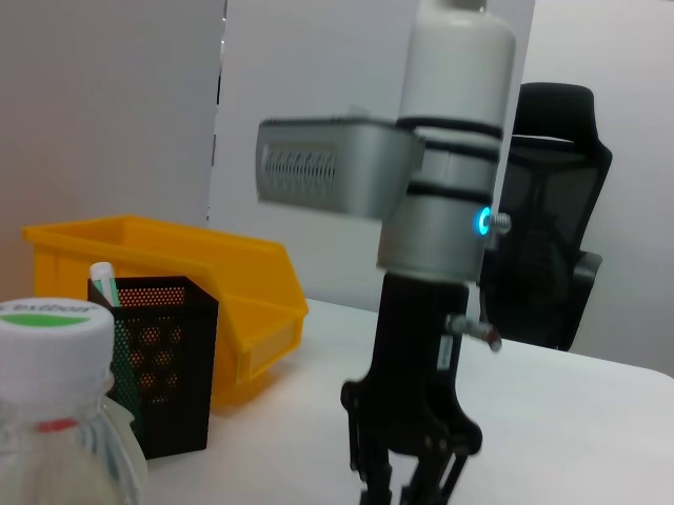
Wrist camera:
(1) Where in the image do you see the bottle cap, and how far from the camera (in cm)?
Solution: (47, 327), 15.4 cm
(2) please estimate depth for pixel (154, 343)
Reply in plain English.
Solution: Maybe 41.5 cm.
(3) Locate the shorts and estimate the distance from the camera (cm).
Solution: I don't see any shorts in this image.
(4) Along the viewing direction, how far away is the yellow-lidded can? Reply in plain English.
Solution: I can't tell, because I don't see any yellow-lidded can.
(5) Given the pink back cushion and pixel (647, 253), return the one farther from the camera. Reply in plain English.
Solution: There isn't a pink back cushion in this view.
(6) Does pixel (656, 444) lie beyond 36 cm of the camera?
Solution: yes
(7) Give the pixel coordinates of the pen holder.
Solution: (164, 358)
